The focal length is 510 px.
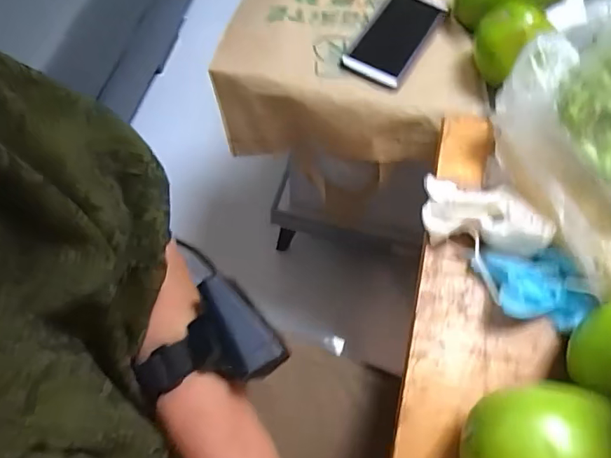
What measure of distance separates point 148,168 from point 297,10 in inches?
14.83

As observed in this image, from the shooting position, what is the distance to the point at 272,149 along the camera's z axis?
0.641 m

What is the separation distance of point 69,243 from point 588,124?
38.2 cm

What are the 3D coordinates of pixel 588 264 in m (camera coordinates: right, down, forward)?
(0.229, 0.029, 0.412)

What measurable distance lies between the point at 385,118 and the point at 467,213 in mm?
175

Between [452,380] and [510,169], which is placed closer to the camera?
[452,380]

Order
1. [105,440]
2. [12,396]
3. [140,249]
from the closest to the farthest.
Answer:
1. [12,396]
2. [105,440]
3. [140,249]

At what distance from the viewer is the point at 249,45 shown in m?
0.591

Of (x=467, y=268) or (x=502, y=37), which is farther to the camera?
(x=502, y=37)

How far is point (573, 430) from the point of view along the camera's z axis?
322 millimetres

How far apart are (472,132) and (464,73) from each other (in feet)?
0.309

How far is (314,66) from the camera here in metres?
0.590

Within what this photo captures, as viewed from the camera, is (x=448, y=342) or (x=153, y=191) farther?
(x=448, y=342)

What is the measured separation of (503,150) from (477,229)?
9.9 centimetres

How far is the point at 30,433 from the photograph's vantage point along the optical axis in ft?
0.701

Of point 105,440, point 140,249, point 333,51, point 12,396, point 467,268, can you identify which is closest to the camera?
point 12,396

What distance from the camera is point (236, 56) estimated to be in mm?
589

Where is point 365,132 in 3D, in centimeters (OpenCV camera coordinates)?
(6.8, -11.0, 57.7)

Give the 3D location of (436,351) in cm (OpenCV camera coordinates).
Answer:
(10.9, 10.2, 42.4)

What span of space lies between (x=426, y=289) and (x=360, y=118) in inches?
8.58

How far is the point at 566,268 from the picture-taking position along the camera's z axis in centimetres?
42.8

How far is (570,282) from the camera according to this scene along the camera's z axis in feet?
1.395

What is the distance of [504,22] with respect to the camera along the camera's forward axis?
1.708 feet
